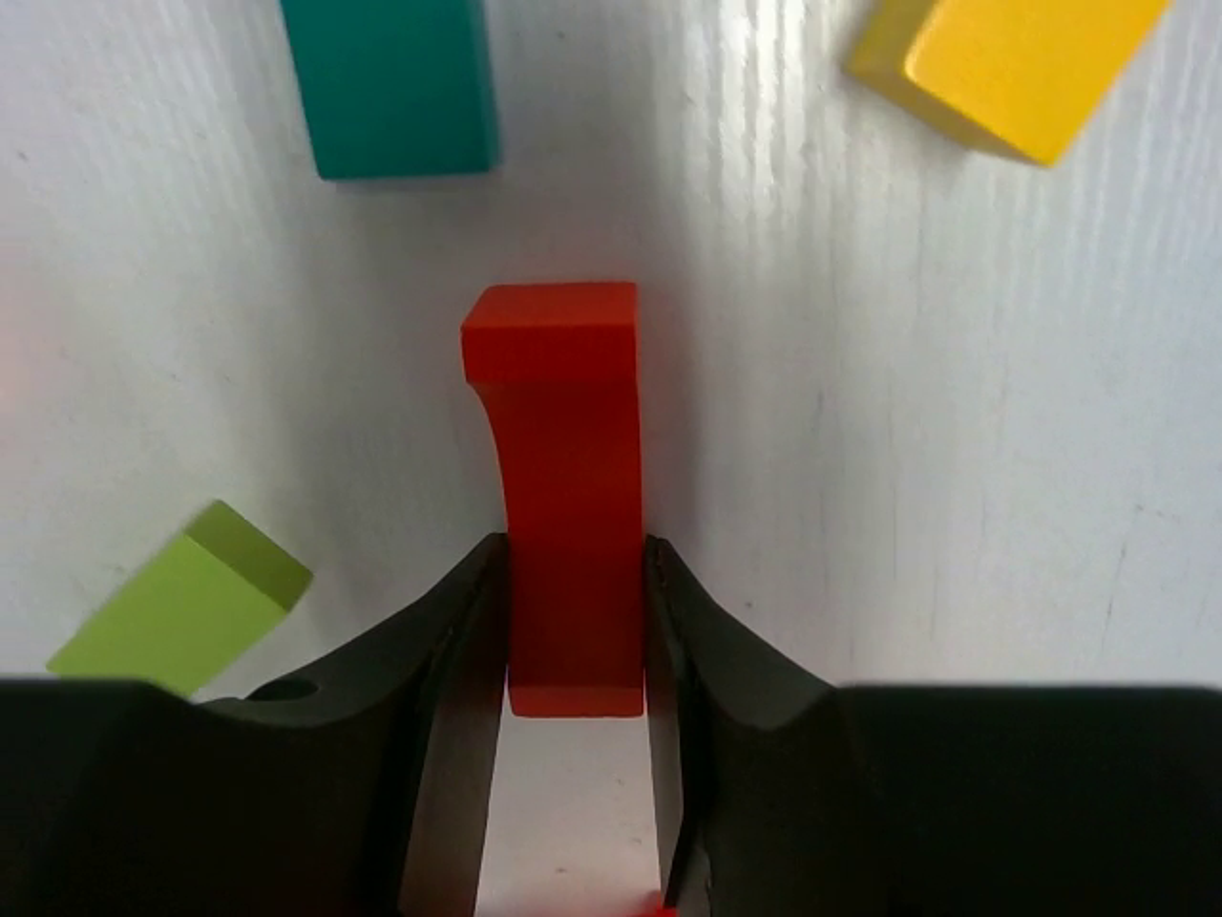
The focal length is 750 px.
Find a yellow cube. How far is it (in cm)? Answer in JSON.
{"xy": [1007, 75], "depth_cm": 8.9}
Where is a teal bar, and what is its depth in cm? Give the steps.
Location: (392, 71)
Opposite edges: (300, 91), (491, 79)
Size in pixels = sqrt((491 - 300)**2 + (91 - 79)**2) = 191 px
Real size ~ 2.6 cm
Distance from the camera = focal length * real size / size in pixels = 750 * 2.6 / 191 = 10.2 cm
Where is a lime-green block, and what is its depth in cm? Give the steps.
Location: (222, 583)
Opposite edges: (135, 573), (222, 667)
Size in pixels = sqrt((222 - 135)**2 + (667 - 573)**2) = 128 px
Real size ~ 2.5 cm
Distance from the camera = focal length * real size / size in pixels = 750 * 2.5 / 128 = 14.6 cm
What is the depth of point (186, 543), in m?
0.137
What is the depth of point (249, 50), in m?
0.109
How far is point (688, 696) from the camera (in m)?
0.077
